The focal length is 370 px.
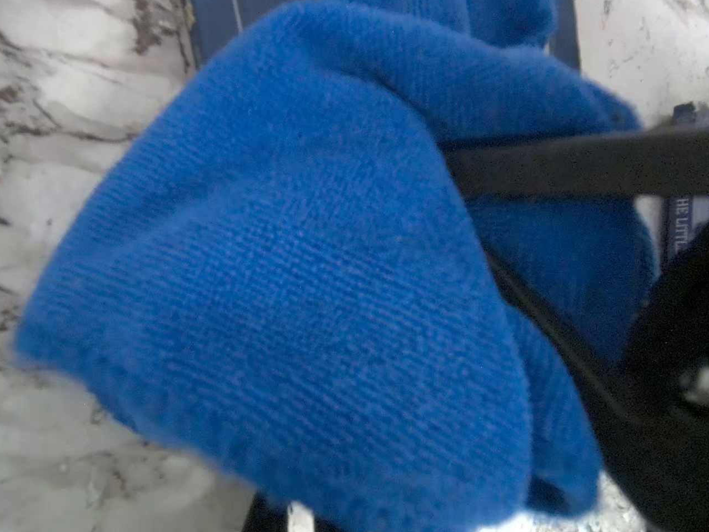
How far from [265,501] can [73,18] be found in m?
0.104

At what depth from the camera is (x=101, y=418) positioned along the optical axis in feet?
0.240

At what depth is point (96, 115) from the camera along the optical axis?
7.3 centimetres

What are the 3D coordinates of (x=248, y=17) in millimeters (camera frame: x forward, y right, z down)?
(91, -27, -59)

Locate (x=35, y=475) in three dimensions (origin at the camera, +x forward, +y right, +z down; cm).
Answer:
(6.7, -6.5, 4.0)

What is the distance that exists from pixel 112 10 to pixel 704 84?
31.0 cm

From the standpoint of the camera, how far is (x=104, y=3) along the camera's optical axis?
0.074m

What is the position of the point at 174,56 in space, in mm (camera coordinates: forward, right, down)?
(83, -43, -47)

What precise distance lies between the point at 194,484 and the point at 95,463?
23mm

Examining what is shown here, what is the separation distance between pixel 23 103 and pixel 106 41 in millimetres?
22

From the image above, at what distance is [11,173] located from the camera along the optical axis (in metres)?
0.064

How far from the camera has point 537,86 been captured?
0.077 meters

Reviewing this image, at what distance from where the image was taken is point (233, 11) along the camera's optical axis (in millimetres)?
89

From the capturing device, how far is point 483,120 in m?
0.078

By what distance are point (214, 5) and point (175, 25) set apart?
0.035 feet

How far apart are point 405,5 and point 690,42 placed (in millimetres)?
236

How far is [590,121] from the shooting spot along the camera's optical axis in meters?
0.081

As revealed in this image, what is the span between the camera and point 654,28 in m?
0.218
